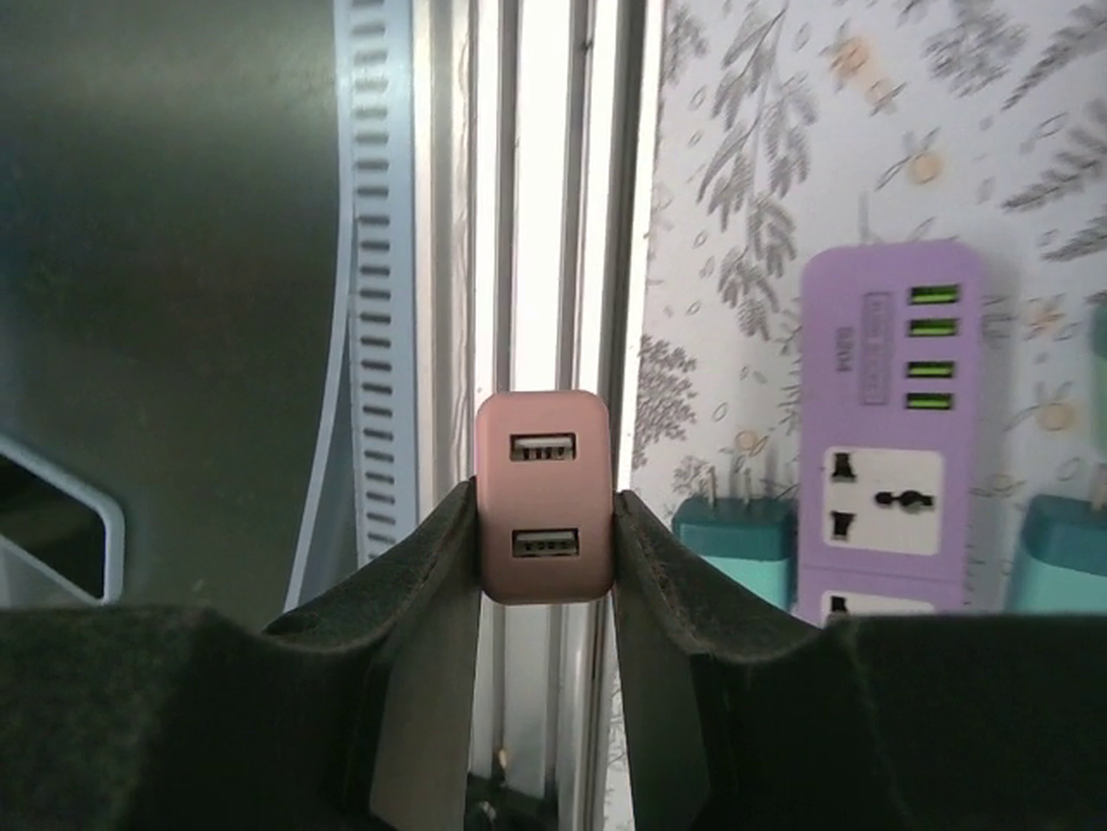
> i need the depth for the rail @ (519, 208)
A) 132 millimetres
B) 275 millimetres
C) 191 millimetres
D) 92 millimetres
B)
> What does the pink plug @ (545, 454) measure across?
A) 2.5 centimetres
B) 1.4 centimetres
A)
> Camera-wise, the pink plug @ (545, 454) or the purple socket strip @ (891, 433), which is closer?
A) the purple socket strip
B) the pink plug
B)
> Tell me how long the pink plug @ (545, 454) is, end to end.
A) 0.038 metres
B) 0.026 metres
A)
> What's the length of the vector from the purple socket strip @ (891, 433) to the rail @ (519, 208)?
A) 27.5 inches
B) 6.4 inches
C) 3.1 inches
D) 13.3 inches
B)
